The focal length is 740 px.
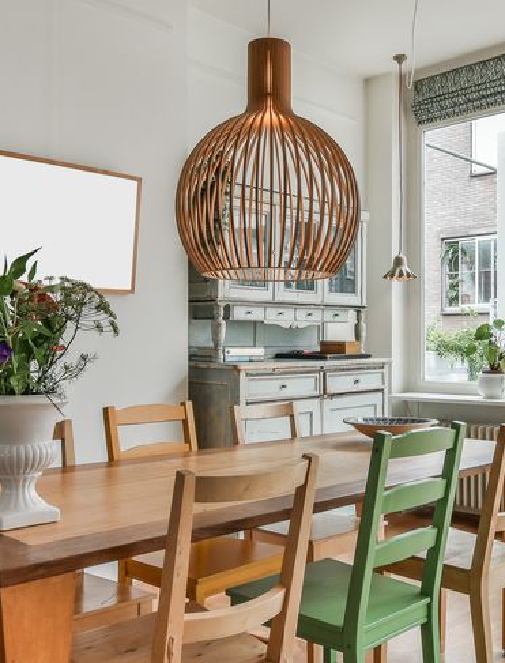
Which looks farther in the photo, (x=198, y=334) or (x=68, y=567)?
(x=198, y=334)

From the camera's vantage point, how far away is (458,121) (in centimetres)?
503

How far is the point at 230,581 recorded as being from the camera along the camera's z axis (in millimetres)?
2049

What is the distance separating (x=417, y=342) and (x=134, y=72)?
2.67 meters

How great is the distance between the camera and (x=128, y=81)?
3704 mm

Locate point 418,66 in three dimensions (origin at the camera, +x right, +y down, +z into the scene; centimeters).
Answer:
(115, -182, 511)

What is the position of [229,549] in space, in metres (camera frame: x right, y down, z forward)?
(-0.07, 0.70, 2.36)

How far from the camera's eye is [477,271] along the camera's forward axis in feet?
16.3

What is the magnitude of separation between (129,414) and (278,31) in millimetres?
2932

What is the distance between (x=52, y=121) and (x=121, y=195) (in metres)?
0.44

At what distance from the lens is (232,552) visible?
2.33 meters

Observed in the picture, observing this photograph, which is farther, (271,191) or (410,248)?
(410,248)

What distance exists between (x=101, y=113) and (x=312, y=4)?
1.47m

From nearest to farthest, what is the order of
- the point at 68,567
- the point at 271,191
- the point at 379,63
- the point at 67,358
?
1. the point at 68,567
2. the point at 271,191
3. the point at 67,358
4. the point at 379,63

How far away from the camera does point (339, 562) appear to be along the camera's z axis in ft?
7.35

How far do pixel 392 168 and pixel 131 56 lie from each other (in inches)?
85.7

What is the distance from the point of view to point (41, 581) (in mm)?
1405

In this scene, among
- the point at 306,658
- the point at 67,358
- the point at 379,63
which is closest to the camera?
the point at 306,658

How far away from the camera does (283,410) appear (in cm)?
293

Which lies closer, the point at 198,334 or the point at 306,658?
the point at 306,658

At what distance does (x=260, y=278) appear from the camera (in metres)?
2.26

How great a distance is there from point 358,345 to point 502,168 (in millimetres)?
1544

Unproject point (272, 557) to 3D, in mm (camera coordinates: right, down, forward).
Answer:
(63, 687, 2229)
